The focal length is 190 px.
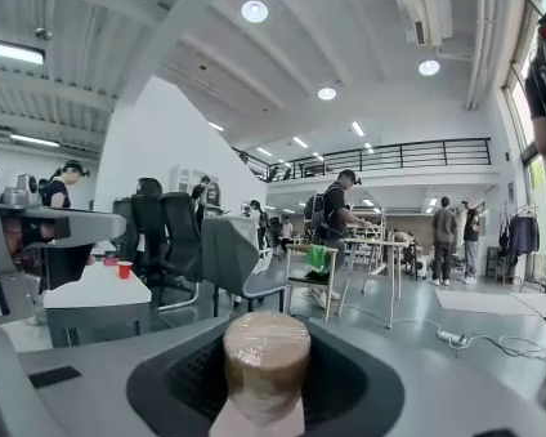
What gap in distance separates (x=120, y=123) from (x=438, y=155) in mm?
7473

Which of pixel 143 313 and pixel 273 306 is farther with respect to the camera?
pixel 273 306

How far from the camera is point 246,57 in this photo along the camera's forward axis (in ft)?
17.292

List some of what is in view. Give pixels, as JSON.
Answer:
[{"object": "bottle", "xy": [268, 380]}]

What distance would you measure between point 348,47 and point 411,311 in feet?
21.999

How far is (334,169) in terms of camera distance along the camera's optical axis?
707.8 centimetres

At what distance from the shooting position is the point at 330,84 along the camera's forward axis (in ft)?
20.352

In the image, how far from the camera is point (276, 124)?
7.921 meters

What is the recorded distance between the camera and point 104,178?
2075 millimetres

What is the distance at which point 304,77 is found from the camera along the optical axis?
612.1 cm

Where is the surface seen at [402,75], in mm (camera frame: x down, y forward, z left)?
(-4609, 4746, -4173)

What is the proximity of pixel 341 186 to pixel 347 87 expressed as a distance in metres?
6.189

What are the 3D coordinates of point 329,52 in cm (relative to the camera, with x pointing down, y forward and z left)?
(-507.9, 475.9, -171.6)

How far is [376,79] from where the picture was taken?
544.7cm

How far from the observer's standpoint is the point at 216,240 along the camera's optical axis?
1.064 metres

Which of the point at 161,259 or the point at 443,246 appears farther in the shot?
the point at 443,246

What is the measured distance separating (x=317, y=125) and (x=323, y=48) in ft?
9.148

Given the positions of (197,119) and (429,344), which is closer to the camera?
(429,344)
